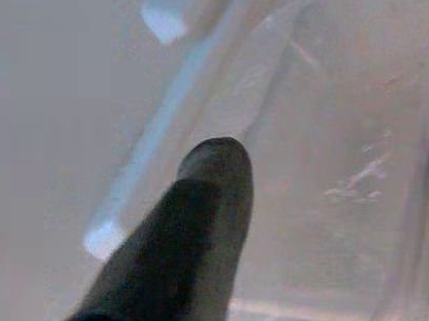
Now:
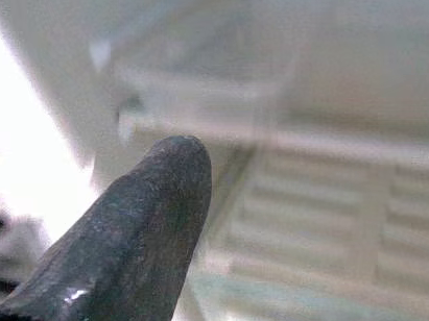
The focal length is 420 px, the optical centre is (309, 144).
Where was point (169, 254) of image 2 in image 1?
on the gripper
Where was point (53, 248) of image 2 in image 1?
on the gripper
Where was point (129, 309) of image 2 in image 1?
on the gripper
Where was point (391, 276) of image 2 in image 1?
out of view
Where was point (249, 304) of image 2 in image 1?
out of view
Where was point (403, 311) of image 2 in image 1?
out of view
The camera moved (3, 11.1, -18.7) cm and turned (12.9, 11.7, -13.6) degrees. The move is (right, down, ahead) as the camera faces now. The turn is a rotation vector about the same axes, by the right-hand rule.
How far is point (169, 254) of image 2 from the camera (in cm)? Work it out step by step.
In image 1: it moves with the camera, so can't triangulate
Estimated depth ≈ 7.6 cm
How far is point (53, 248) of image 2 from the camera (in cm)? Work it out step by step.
In image 1: it moves with the camera, so can't triangulate
Estimated depth ≈ 6.1 cm
